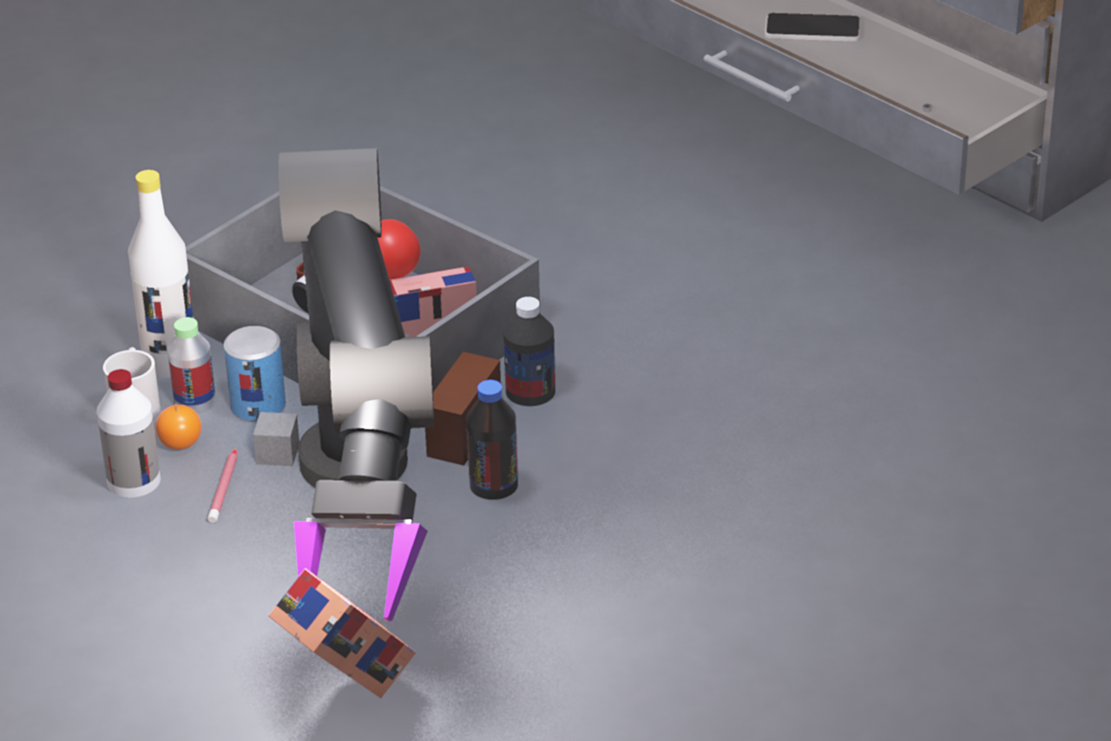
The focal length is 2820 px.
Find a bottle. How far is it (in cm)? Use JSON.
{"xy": [157, 274], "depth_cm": 375.2}
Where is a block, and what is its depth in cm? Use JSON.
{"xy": [457, 406], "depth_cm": 364.9}
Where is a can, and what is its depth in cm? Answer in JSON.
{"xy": [254, 372], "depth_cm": 371.7}
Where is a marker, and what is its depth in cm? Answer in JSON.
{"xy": [222, 487], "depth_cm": 364.0}
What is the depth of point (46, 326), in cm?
395.6
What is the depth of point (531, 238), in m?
4.111
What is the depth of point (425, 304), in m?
3.861
